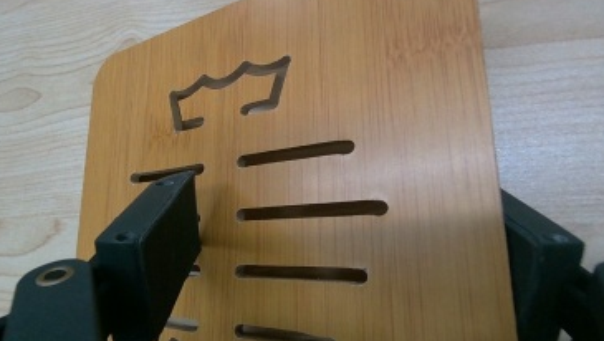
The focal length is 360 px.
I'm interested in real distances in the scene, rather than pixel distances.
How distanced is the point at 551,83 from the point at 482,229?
0.209 feet

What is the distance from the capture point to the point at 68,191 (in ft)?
0.468

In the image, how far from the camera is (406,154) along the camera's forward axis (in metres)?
0.078

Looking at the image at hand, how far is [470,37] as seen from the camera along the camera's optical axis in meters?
0.076

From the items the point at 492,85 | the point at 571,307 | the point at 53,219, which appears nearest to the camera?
the point at 571,307

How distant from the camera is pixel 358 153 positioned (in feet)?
0.269

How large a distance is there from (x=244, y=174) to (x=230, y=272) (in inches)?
0.99

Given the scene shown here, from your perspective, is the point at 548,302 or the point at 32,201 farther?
the point at 32,201

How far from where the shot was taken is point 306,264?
82 millimetres

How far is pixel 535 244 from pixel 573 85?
6.6 cm

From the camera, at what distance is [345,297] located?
0.077 meters

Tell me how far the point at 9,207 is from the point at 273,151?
134mm

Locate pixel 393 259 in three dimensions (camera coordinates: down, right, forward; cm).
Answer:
(1.8, 1.9, 7.5)

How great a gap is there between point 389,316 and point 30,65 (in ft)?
0.612

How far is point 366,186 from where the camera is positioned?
0.262 feet

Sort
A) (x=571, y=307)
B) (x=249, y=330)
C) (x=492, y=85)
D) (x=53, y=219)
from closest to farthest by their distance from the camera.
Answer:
1. (x=571, y=307)
2. (x=249, y=330)
3. (x=492, y=85)
4. (x=53, y=219)

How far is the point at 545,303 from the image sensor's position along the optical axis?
6.5 cm

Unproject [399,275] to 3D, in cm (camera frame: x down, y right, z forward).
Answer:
(2.1, 2.0, 7.3)

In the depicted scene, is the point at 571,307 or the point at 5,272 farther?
the point at 5,272

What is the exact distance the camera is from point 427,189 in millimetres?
75

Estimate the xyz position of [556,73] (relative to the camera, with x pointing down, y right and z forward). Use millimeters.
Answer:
(-28, 73, 106)

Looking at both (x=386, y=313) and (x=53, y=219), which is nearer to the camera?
(x=386, y=313)
